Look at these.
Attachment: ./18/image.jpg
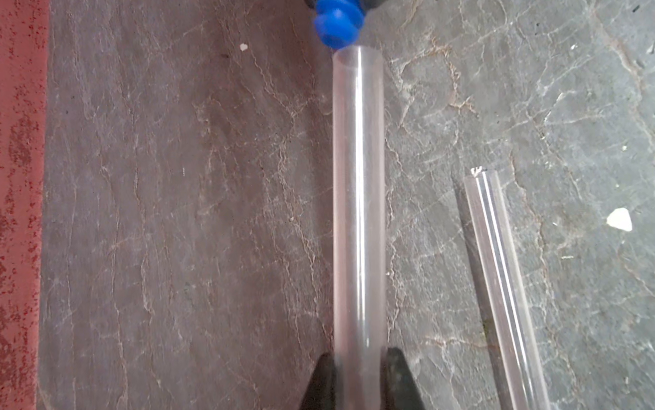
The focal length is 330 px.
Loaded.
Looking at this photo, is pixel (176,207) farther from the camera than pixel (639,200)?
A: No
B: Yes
B
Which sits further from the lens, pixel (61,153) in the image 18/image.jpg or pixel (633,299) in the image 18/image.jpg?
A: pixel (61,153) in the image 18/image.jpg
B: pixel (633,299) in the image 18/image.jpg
A
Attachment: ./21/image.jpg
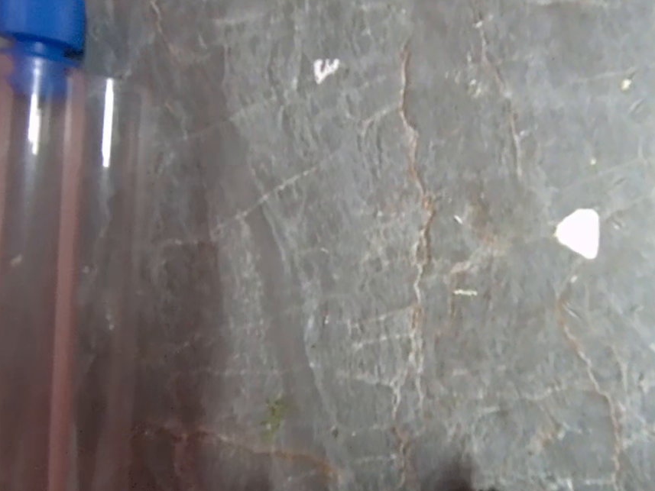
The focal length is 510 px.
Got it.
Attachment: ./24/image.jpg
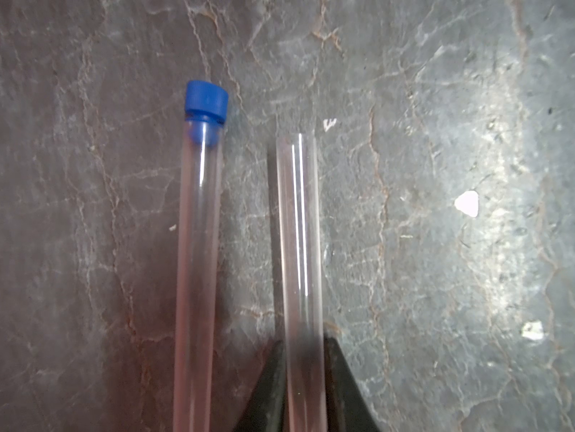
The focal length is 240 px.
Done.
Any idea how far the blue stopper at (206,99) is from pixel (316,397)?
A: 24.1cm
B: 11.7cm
B
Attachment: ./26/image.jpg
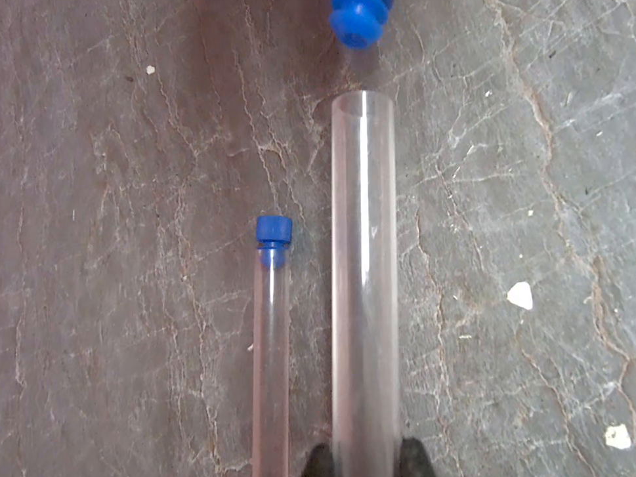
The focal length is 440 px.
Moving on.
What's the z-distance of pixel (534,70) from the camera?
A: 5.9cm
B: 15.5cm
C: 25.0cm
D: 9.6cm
B
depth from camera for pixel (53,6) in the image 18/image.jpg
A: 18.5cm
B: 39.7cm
B
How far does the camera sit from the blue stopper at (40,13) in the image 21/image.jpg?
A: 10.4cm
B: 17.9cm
A
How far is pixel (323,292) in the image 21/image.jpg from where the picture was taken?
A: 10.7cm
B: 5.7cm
A
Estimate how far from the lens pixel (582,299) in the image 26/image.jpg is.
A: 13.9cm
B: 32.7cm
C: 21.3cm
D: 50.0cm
A
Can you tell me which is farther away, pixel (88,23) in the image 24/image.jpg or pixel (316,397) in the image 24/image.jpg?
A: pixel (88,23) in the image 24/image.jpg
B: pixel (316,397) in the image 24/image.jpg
A
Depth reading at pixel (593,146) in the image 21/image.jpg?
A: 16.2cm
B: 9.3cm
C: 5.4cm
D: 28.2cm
B
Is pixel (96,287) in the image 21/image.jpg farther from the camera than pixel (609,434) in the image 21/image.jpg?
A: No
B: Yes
B
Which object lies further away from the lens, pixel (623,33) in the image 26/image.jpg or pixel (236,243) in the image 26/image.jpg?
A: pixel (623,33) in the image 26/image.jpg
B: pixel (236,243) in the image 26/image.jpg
B
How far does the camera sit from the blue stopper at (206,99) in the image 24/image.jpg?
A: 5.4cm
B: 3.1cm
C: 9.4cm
C
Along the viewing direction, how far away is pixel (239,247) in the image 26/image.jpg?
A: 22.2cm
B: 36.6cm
A
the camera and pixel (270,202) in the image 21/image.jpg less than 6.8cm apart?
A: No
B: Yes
A
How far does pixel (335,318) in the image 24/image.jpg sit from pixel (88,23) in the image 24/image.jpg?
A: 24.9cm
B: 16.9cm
B
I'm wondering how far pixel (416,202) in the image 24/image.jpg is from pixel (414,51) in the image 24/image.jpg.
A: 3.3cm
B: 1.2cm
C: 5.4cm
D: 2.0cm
C
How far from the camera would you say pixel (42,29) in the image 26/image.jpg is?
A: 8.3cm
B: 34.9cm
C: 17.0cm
B
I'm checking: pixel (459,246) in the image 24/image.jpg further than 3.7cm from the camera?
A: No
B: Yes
B
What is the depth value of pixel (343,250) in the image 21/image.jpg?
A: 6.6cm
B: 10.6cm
B
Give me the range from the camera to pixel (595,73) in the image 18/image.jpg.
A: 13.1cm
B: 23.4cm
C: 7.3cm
A
